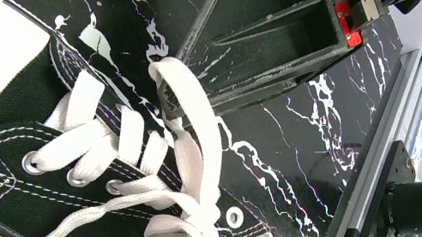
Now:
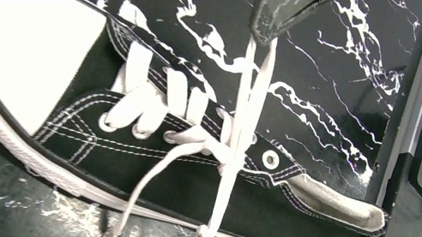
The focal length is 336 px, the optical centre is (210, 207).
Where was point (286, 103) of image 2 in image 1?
[248, 163]
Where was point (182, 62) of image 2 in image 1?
[143, 102]
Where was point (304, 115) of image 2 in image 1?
[263, 179]
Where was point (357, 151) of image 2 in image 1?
[310, 222]
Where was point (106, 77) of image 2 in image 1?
[40, 107]
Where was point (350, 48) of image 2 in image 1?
[315, 120]
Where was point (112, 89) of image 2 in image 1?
[46, 123]
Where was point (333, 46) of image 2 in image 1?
[299, 115]
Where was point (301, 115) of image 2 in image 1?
[261, 178]
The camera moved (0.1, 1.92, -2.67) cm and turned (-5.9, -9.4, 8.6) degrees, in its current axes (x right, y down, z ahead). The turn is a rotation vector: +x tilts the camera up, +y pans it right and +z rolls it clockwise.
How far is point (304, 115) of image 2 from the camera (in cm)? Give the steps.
Same point in image 1: (263, 179)
Lens distortion: small
With the camera's turn undone = (263, 179) rotated by (5.9, 9.4, -8.6) degrees = (315, 130)
Parallax in y = 130 − 115 = 15 px
Pixels from centre = 130 − 207 = -77 px
Depth = (focal length × move down − pixels from centre × move ahead) ÷ parallax = (336 × 1.92 − (-77) × (-2.67)) ÷ 15 = (645.12 − 205.59) ÷ 15 = 439.53 ÷ 15 = 29.3 cm
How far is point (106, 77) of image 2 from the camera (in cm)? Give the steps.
Same point in image 1: (40, 107)
Lens distortion: small
With the camera's turn undone = (40, 107) rotated by (5.9, 9.4, -8.6) degrees = (86, 99)
Parallax in y = 99 − 77 = 22 px
Pixels from centre = 99 − 207 = -108 px
Depth = (focal length × move down − pixels from centre × move ahead) ÷ parallax = (336 × 1.92 − (-108) × (-2.67)) ÷ 22 = (645.12 − 288.36) ÷ 22 = 356.76 ÷ 22 = 16.2 cm
